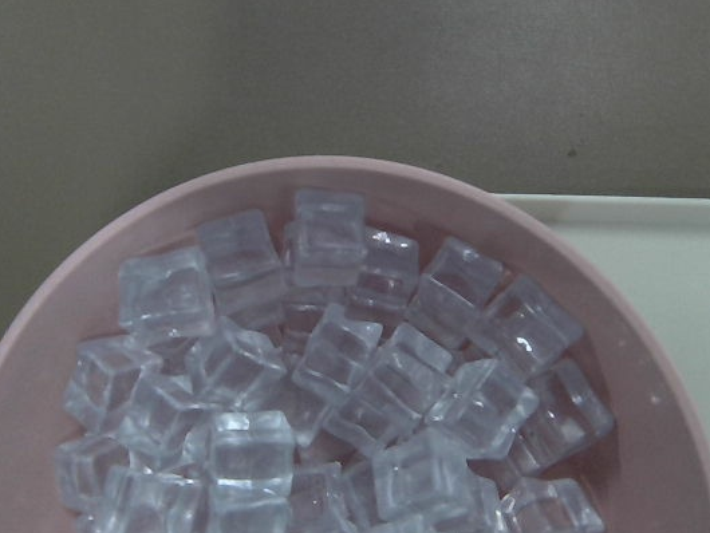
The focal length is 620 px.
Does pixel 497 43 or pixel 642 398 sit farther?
pixel 497 43

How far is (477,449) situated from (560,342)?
4.1cm

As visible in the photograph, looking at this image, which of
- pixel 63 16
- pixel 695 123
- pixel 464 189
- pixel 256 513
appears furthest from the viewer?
pixel 63 16

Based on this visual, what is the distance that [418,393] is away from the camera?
7.87 inches

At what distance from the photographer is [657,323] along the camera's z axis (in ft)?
0.80

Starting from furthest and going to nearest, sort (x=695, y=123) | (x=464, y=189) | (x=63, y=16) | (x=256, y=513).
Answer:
(x=63, y=16) > (x=695, y=123) > (x=256, y=513) > (x=464, y=189)

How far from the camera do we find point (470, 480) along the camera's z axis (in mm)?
196

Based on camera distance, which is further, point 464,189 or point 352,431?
point 352,431

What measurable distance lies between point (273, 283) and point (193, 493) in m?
0.07

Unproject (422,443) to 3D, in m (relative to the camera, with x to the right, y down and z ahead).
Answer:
(0.021, 0.054, 0.189)

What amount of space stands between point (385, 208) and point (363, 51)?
0.396 feet

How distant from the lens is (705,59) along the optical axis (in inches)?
9.97

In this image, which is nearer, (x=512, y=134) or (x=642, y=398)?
(x=642, y=398)

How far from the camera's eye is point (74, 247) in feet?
0.93

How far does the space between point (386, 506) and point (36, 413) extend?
0.360 ft

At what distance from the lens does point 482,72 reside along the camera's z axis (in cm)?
26.6

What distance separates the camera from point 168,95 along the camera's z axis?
28.5 centimetres

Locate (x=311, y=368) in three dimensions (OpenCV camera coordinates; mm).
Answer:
(-15, 34, 207)

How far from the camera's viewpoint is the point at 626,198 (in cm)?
24.8

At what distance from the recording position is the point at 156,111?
0.28 m

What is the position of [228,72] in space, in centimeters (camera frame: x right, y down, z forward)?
(-5.8, -8.8, 28.2)

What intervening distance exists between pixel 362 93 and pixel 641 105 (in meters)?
0.12

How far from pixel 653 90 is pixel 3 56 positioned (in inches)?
11.75
